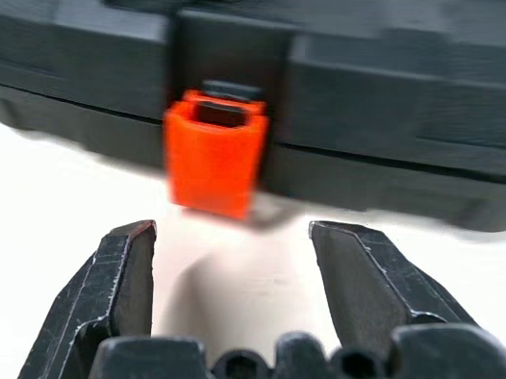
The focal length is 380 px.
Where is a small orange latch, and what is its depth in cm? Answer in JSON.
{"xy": [215, 136], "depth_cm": 10.8}
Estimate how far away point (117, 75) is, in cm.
12.2
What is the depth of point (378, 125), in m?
0.11
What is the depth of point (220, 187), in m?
0.12
